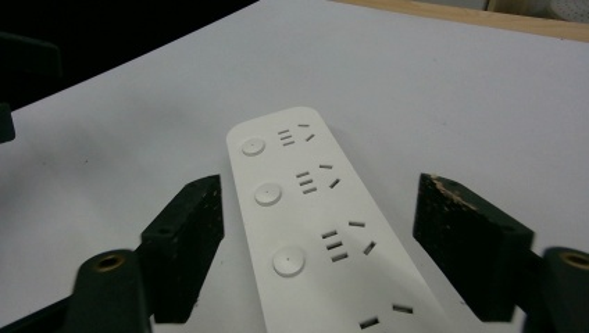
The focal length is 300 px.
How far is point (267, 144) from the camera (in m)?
0.197
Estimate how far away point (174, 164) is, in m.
0.245
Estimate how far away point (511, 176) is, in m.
0.186
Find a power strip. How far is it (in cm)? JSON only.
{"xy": [341, 280], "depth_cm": 12.9}
